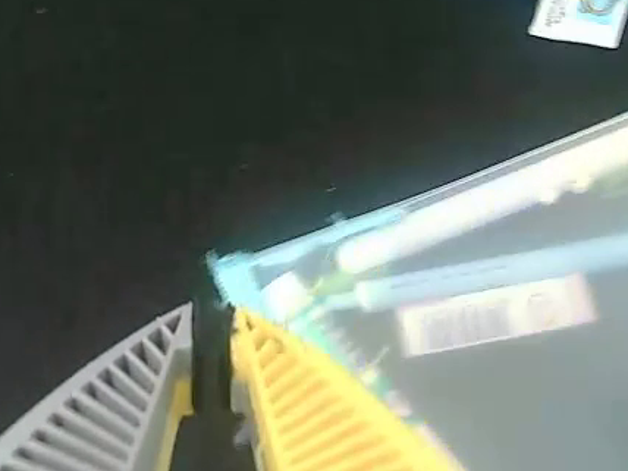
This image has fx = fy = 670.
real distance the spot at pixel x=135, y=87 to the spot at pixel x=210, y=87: 29 mm
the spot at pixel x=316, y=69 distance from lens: 252 mm
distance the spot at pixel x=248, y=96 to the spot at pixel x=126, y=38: 55 mm
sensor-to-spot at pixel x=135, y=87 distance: 251 mm
